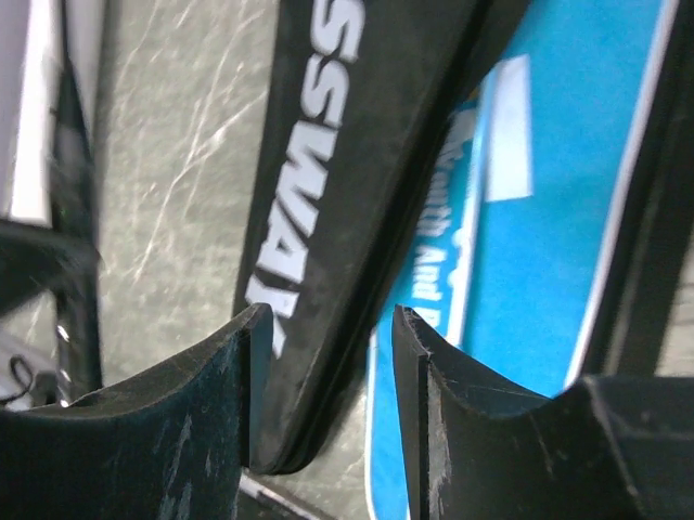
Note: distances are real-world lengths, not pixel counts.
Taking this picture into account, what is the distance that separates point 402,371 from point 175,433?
0.193 feet

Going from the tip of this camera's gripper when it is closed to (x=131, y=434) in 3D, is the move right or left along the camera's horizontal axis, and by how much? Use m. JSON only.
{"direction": "left", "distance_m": 0.021}

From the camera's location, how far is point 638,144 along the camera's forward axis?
0.759ft

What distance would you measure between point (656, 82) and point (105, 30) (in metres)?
0.526

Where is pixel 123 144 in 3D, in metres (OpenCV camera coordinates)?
(-0.229, -0.118, 0.480)

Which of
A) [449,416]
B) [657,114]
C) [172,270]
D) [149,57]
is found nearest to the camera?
[449,416]

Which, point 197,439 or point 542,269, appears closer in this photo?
point 197,439

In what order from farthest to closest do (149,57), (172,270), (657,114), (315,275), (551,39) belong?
(149,57) > (172,270) > (315,275) > (551,39) > (657,114)

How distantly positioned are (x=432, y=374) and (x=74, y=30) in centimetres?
54.6

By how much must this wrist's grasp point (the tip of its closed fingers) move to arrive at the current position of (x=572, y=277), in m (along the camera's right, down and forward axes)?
(0.122, -0.009, 0.094)

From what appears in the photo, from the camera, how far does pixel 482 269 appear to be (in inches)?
10.55

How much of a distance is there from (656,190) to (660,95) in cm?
4.7

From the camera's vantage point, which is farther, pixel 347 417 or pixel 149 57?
pixel 149 57

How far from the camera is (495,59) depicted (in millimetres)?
265

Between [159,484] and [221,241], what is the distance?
1.142 ft

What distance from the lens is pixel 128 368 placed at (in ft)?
1.508

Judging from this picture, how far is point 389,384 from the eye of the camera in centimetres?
29.4

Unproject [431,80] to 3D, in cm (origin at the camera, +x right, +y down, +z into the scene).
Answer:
(4.9, -10.4, 27.2)

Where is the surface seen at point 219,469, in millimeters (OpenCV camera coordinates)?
(-25, 41, 91)

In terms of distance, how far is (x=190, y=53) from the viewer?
0.432 m

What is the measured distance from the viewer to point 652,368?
234mm

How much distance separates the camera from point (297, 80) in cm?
33.5

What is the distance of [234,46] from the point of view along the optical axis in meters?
0.402

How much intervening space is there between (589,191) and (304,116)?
0.188m

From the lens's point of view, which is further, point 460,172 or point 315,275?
point 315,275

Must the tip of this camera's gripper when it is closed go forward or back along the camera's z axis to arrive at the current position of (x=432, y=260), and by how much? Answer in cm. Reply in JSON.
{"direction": "forward", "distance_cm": 13.7}

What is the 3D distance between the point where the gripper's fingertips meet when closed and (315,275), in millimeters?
161
